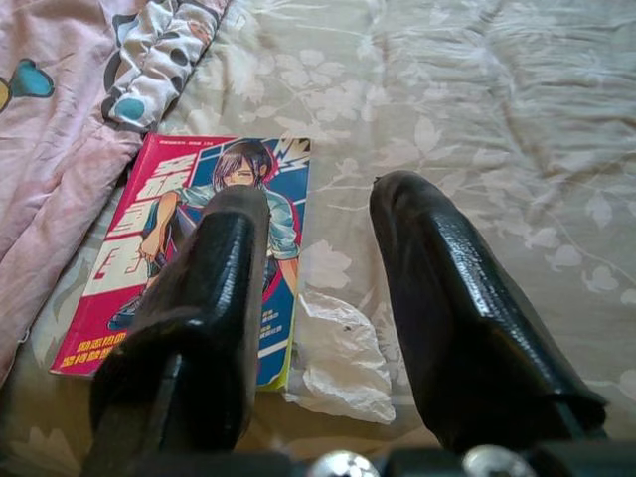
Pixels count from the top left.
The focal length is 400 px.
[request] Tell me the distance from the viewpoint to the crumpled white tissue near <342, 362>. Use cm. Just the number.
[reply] 23.9
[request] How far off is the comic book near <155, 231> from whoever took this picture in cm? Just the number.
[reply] 28.8
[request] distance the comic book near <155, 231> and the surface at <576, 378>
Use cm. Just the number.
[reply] 27.5
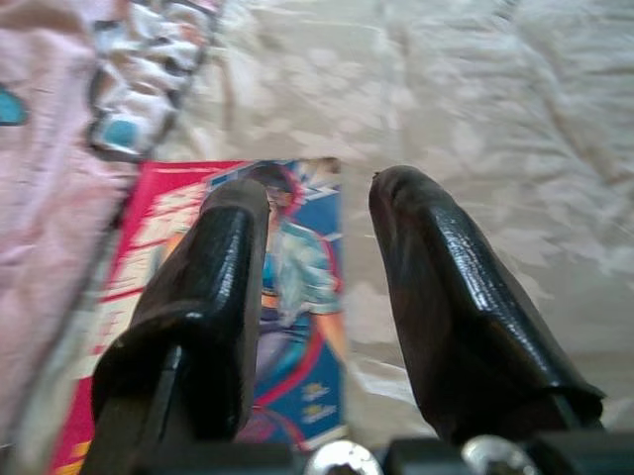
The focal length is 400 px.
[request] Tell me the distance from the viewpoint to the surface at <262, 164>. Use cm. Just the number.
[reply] 28.8
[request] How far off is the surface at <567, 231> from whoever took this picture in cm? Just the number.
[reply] 27.9
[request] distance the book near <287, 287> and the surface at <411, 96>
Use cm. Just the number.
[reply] 22.0
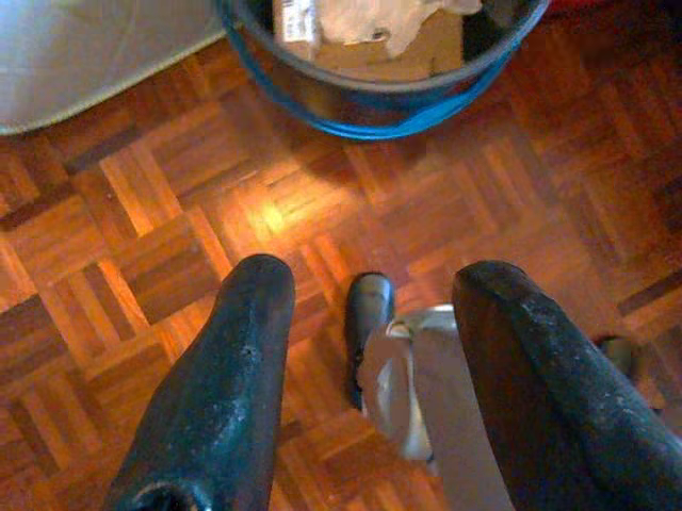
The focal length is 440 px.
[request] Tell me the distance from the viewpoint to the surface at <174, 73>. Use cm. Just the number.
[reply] 61.7
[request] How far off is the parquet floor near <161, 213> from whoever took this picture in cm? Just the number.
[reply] 63.2
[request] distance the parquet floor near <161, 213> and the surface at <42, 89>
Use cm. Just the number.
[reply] 22.3
